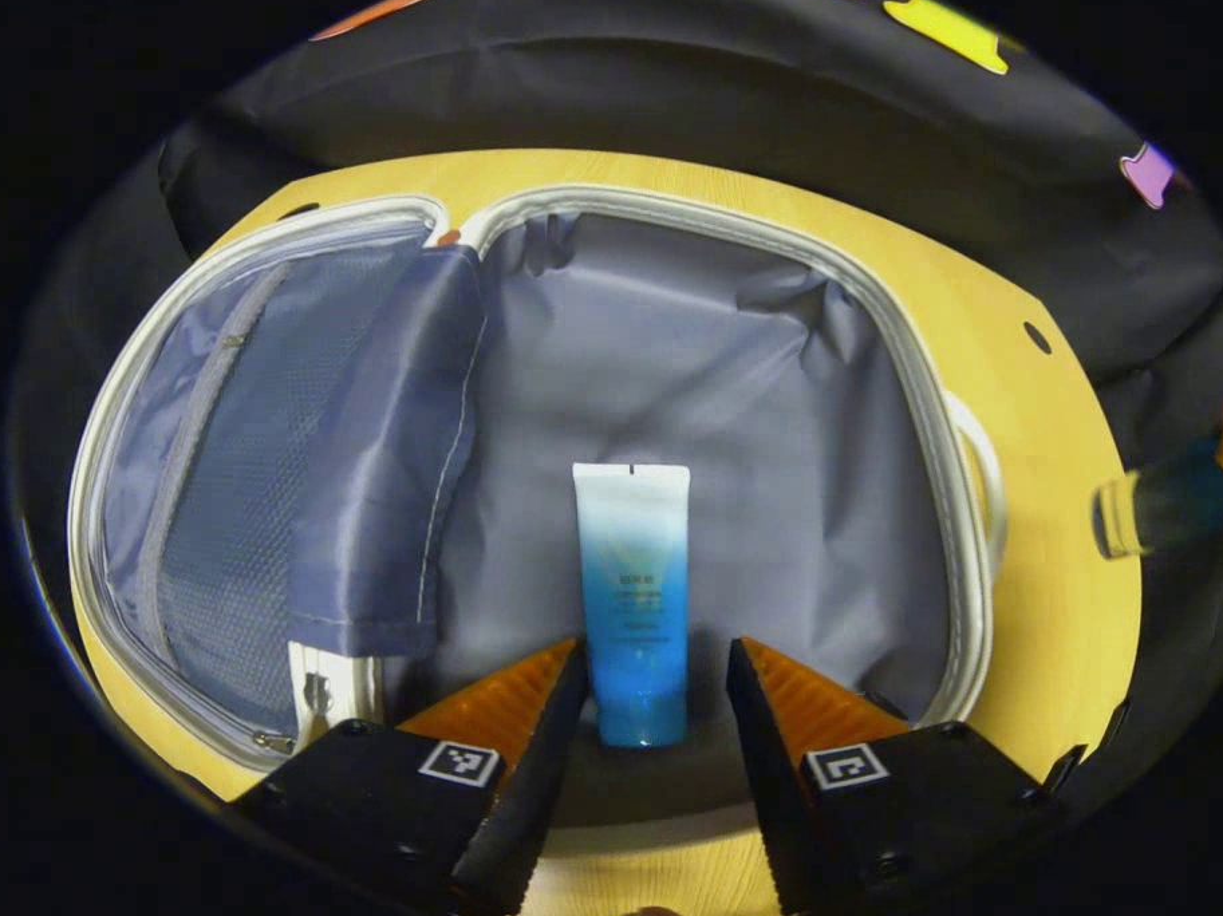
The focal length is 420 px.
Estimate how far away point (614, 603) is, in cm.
13.5
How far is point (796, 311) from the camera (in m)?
0.219
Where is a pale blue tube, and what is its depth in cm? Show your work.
Position in the image: (639, 644)
Endpoints: (584, 605), (686, 605)
Apparent size = 686 - 584 = 102 px
Actual size: about 3.5 cm
Depth = focal length * actual size / apparent size = 420 * 3.5 / 102 = 14.4 cm
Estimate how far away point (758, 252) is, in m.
0.193
